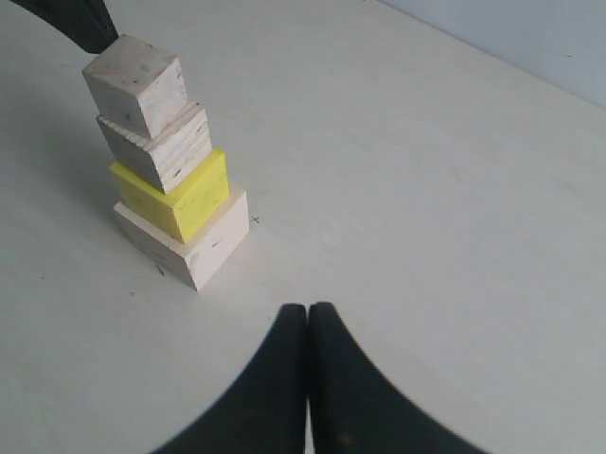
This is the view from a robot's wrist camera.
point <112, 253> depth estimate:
46cm.
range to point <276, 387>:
8cm.
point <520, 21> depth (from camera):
59cm.
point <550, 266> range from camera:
48cm.
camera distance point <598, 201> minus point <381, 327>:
9cm.
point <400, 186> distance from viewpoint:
52cm.
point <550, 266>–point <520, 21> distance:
31cm.
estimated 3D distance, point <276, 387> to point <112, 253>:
43cm.
